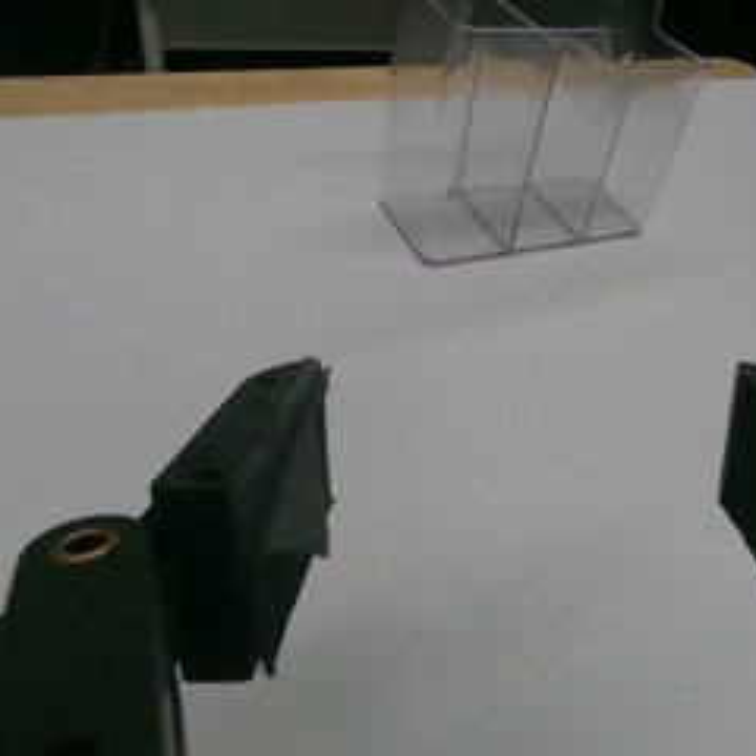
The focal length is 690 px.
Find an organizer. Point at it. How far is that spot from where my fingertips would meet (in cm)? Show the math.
Where the fingertips would meet: at (518, 424), depth ≈ 11.4 cm
Organizer: at (546, 86), depth ≈ 26.3 cm
Forward = object depth − fingertip depth = 26.3 − 11.4 = 14.9 cm
Right of the fingertips ≈ 2.3 cm
Down from the fingertips ≈ -12.0 cm
Total distance = √(forward² + right² + down²) = √(14.9² + 2.3² + (-12.0)²) = 19.3 cm
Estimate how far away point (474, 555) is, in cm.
20.3
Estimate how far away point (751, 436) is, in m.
0.09
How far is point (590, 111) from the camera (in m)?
0.28
